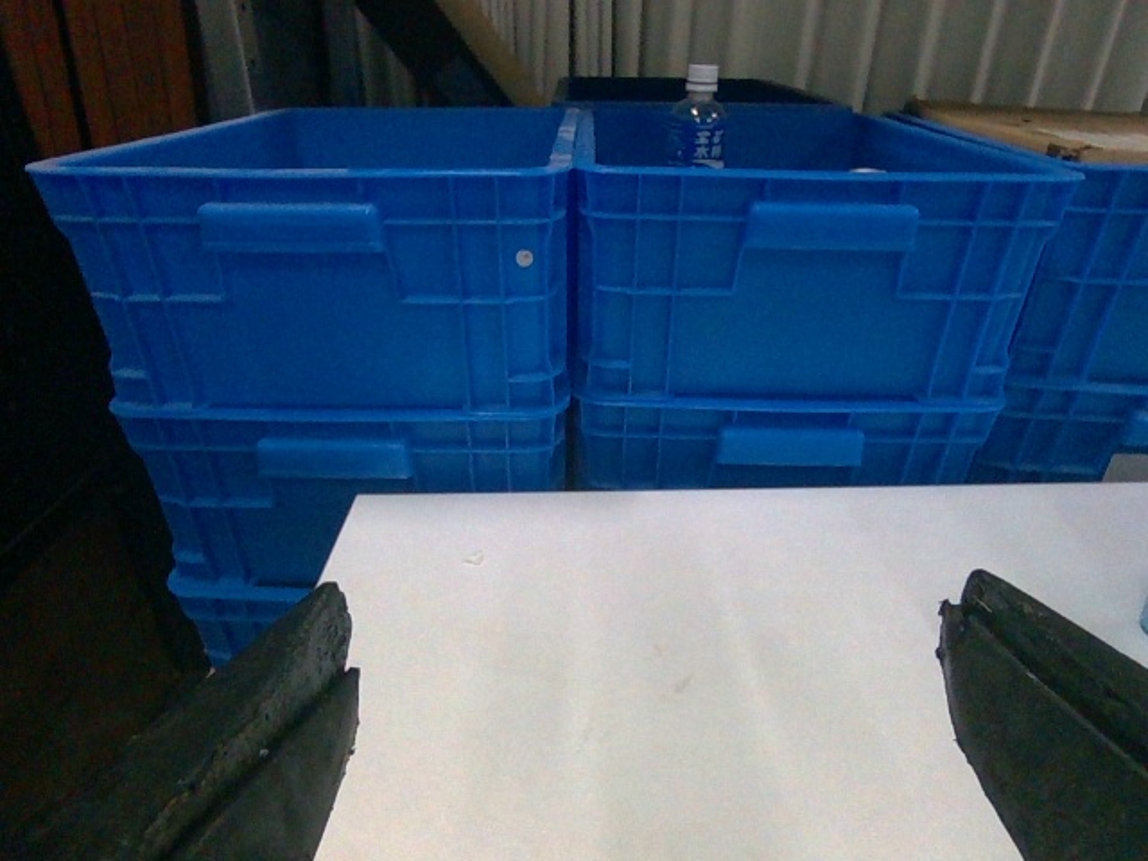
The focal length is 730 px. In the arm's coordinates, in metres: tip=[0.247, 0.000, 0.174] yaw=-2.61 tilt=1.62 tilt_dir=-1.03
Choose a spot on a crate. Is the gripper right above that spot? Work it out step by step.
Crate: pixel (348, 259)
Spot straight below the gripper: below the picture
Error right in the picture ~ -0.150 m
Error up in the picture ~ 0.357 m
Picture right, in the arm's axes = (cos(yaw), sin(yaw)) = (cos(-2.61), sin(-2.61)) = (-0.862, -0.507)
Picture up, in the arm's axes = (-sin(yaw), cos(yaw)) = (0.507, -0.862)
Move = error right * picture right + error up * picture up = -0.150 * (-0.862, -0.507) + 0.357 * (0.507, -0.862) = (0.310, -0.232) m
Target = tip + move = (0.247, 0.000) + (0.310, -0.232) = (0.557, -0.232) m
Distance to move = sqrt(0.310**2 + (-0.232)**2) = 0.387 m
Lined up (within 0.02 m)? 0.387 >= 0.02, so no
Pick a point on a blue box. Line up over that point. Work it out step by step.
Blue box: pixel (635, 443)
Spot straight below the gripper: below the picture
Error right in the picture ~ 0.028 m
Error up in the picture ~ 0.394 m
Picture right, in the arm's axes = (cos(yaw), sin(yaw)) = (cos(-2.61), sin(-2.61)) = (-0.862, -0.507)
Picture up, in the arm's axes = (-sin(yaw), cos(yaw)) = (0.507, -0.862)
Move = error right * picture right + error up * picture up = 0.028 * (-0.862, -0.507) + 0.394 * (0.507, -0.862) = (0.176, -0.354) m
Target = tip + move = (0.247, 0.000) + (0.176, -0.354) = (0.423, -0.354) m
Distance to move = sqrt(0.176**2 + (-0.354)**2) = 0.395 m
Already lined up (within 0.02 m)? 0.395 >= 0.02, so no
